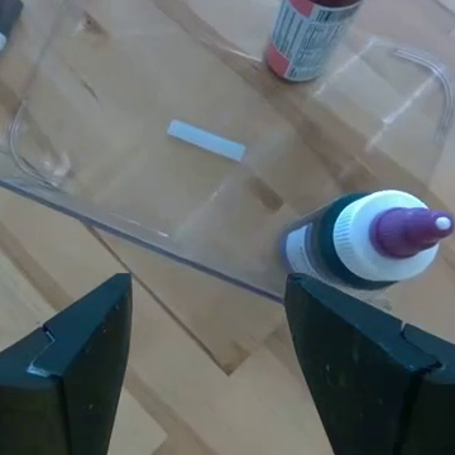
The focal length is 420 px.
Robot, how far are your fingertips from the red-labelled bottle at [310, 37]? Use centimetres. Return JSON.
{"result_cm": 13.9}
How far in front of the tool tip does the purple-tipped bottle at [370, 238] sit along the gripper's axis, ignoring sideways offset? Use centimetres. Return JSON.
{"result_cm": 1.5}
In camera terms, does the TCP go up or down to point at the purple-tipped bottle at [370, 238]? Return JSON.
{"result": "up"}
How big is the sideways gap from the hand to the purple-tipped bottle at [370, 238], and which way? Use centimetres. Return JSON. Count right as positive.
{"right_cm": 4.5}
